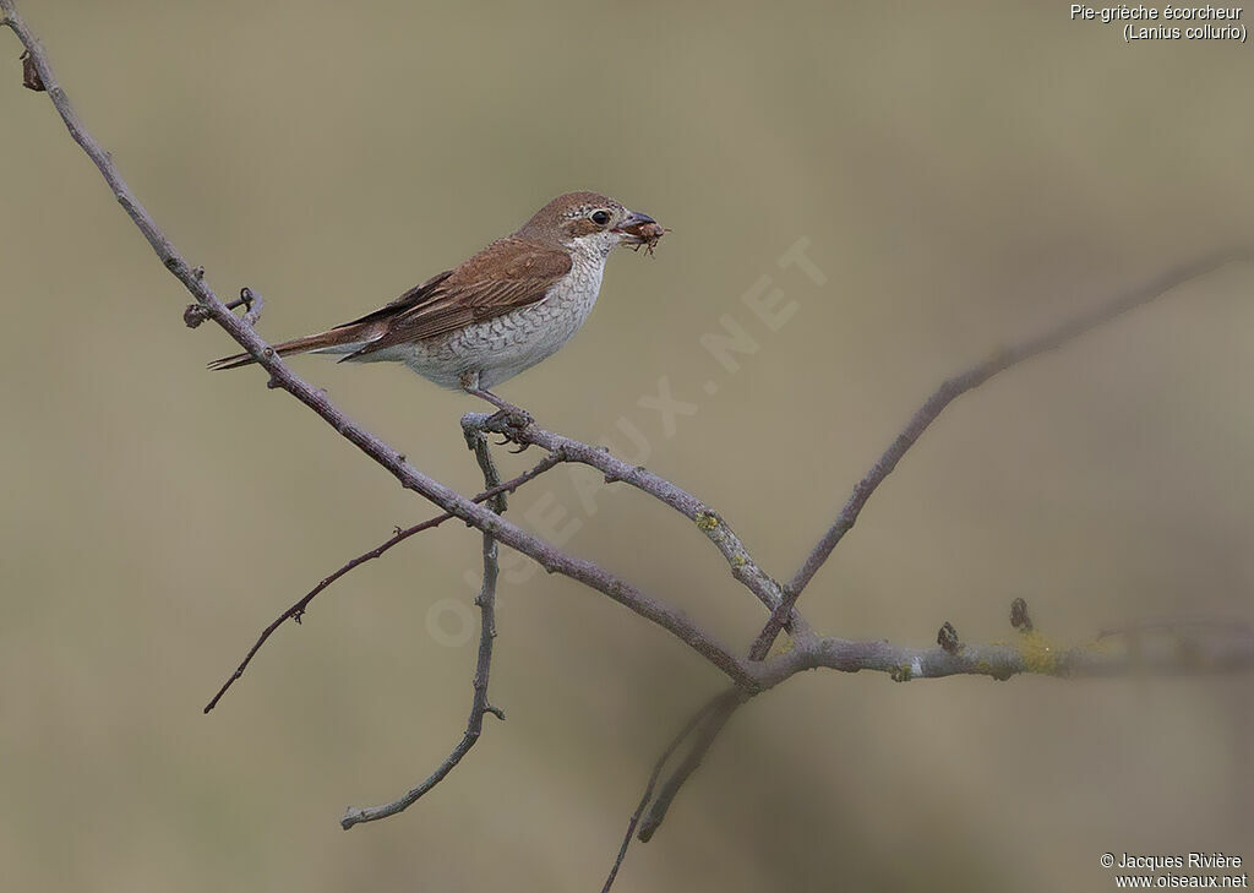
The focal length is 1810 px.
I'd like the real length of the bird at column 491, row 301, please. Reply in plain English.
I'd put the bird at column 491, row 301 at 17.0 cm.
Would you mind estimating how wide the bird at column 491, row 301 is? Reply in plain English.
Just about 5.6 cm.
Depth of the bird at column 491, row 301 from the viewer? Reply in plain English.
65.2 cm from the camera.
